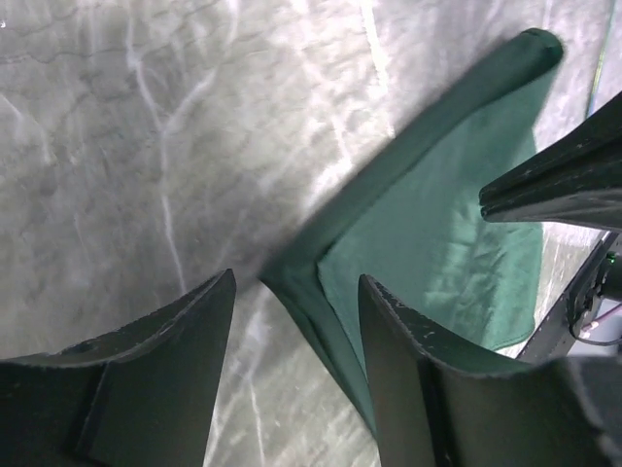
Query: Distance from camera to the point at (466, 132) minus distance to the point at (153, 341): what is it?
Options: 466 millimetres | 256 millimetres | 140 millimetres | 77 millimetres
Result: 140 millimetres
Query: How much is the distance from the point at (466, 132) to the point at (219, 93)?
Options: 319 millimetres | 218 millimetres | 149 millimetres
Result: 149 millimetres
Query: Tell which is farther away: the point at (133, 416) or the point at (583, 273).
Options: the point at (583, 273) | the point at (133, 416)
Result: the point at (583, 273)
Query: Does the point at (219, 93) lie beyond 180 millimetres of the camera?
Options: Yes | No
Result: No
